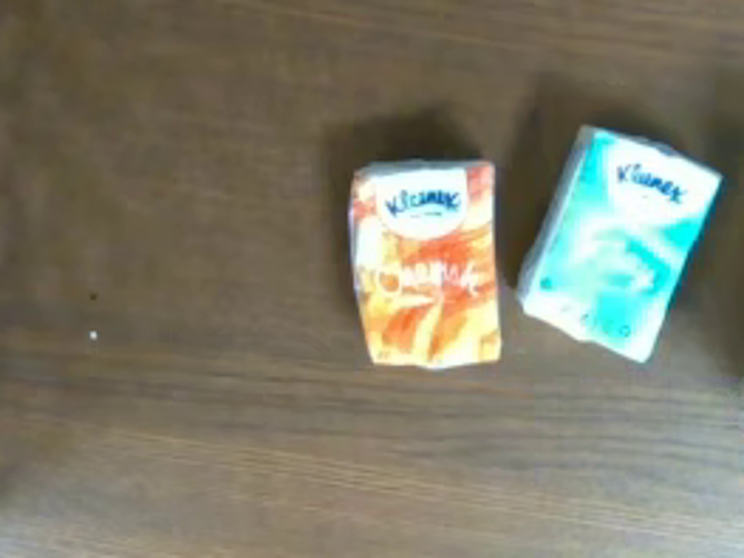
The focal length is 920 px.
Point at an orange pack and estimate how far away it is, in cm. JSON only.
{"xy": [420, 213], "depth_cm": 34.6}
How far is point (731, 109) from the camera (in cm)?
36.4
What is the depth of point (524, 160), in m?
0.369
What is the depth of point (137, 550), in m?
0.385
